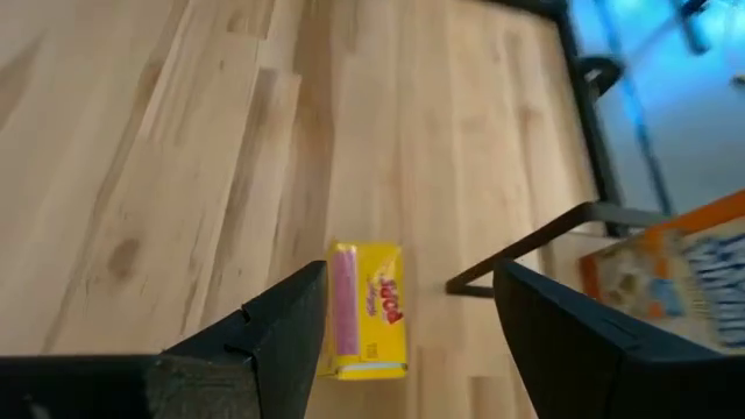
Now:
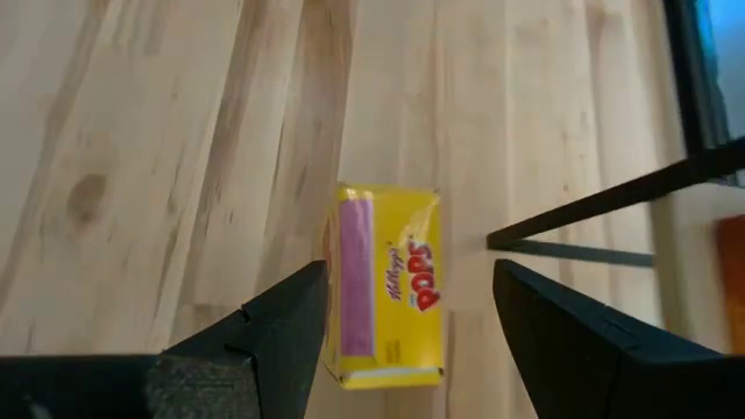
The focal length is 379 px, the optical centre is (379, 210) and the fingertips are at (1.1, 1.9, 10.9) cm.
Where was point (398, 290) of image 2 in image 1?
[374, 309]
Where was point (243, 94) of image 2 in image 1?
[250, 176]
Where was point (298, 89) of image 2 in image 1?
[293, 170]
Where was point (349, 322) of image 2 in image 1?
[341, 333]
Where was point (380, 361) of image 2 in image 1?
[363, 357]
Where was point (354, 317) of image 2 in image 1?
[344, 329]
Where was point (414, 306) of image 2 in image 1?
[385, 320]
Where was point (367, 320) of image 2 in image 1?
[353, 330]
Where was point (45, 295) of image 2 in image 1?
[88, 338]
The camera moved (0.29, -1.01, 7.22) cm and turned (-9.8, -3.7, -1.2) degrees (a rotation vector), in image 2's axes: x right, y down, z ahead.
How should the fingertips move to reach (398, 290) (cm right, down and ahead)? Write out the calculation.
Same point in image 1: (374, 309)
Lens distortion: small
With the camera's turn undone = (374, 309) rotated by (9.8, 3.7, 1.2) degrees = (397, 242)
Disparity in y = 242 - 290 = -48 px
Pixels from centre = 242 - 210 = 32 px
Depth = (focal length * move down - pixels from centre * move ahead) / disparity = (379 * (-1.01) - 32 * 7.22) / (-48) = (-382.79 - 231.04) / (-48) = -613.83 / (-48) = 12.8 cm
Right of the camera = (x - centre x) * depth / focal length = (398 - 379) * 12.8 / 379 = 0.6 cm
Down from the camera = (y - centre y) * depth / focal length = (290 - 210) * 12.8 / 379 = 2.7 cm
Offset = (right, down, depth) - fingertips = (0.6, 2.7, 12.8) - (1.1, 1.9, 10.9) = (-0.5, 0.8, 1.9) cm
Would the fingertips close on that exact spot? maybe
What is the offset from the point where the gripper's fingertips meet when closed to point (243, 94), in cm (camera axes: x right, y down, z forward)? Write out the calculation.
Same point in image 1: (250, 176)
Lens distortion: small
With the camera's turn undone = (250, 176) rotated by (9.8, 3.7, 1.2) degrees = (275, 108)
Disparity in x = 275 - 243 = 32 px
Pixels from centre = 275 - 379 = -104 px
Depth = (focal length * move right - pixels from centre * move ahead) / disparity = (379 * 0.29 - (-104) * 7.22) / 32 = (109.91 - (-750.88)) / 32 = 860.79 / 32 = 26.9 cm
Right of the camera = (x - centre x) * depth / focal length = (243 - 379) * 26.9 / 379 = -9.7 cm
Down from the camera = (y - centre y) * depth / focal length = (94 - 210) * 26.9 / 379 = -8.2 cm
Offset = (right, down, depth) - fingertips = (-9.7, -8.2, 26.9) - (1.1, 1.9, 10.9) = (-10.8, -10.1, 16.0) cm
Would the fingertips close on that exact spot? no
